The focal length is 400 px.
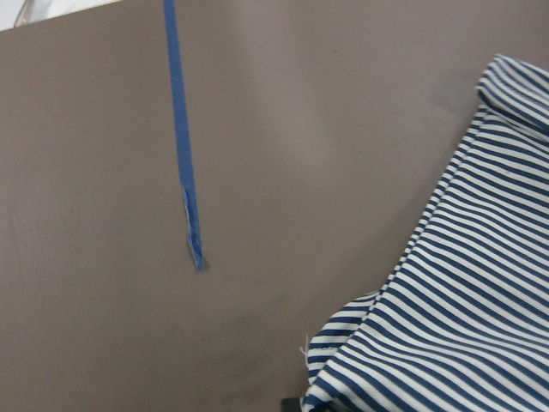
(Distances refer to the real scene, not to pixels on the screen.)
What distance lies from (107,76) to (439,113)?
0.25 metres

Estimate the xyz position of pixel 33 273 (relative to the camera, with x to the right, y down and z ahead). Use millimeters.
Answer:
(-154, 42, 254)

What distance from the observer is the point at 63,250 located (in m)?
0.26

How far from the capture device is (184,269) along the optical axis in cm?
24.2

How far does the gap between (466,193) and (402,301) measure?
0.08 m

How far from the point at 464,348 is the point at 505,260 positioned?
0.06 metres

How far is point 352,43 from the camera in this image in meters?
0.30

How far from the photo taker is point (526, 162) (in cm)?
23.4

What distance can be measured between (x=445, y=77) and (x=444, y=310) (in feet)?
0.53

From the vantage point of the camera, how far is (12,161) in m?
0.29

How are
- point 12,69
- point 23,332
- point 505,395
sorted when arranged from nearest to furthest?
point 505,395, point 23,332, point 12,69

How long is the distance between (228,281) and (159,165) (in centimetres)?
9.9

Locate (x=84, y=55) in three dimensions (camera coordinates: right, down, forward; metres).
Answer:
(-0.159, -0.128, 0.332)

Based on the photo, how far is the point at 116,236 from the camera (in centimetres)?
25.7

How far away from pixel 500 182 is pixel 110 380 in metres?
0.25

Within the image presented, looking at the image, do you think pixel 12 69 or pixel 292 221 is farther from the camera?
pixel 12 69

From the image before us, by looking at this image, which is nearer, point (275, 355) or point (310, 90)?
point (275, 355)

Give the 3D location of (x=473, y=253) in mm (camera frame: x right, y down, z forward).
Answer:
(106, 24, 213)

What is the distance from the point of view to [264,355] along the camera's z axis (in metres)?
0.21

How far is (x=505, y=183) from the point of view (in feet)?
0.76

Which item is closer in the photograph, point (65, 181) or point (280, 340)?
point (280, 340)

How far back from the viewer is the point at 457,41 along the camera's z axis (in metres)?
0.29

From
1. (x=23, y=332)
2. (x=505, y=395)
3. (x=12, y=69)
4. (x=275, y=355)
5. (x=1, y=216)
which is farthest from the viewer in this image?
(x=12, y=69)
